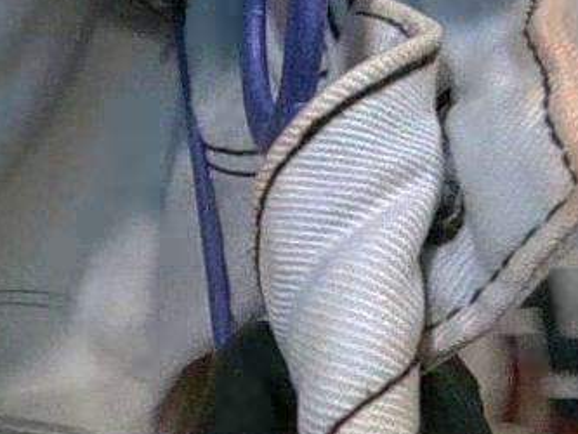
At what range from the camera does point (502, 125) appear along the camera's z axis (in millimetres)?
68

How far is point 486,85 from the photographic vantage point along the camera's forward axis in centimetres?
7.2

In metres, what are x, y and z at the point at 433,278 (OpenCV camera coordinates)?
(0.014, 0.006, 0.069)

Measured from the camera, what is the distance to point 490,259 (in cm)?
6.8

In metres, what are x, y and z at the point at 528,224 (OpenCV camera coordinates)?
(0.022, 0.001, 0.065)

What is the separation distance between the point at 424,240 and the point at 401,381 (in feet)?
0.05

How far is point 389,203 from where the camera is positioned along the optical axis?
6.7 centimetres

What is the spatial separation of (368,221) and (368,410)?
0.02m

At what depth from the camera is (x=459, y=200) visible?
0.231 ft

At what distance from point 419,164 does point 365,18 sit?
0.03 m

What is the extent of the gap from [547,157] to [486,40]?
18 mm

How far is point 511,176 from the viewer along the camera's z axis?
0.215 feet

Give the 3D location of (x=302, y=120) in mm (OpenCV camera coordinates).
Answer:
(1, -9, 69)

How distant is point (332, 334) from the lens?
64 millimetres

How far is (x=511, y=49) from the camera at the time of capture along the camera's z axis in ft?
0.23

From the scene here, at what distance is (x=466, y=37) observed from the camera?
77mm
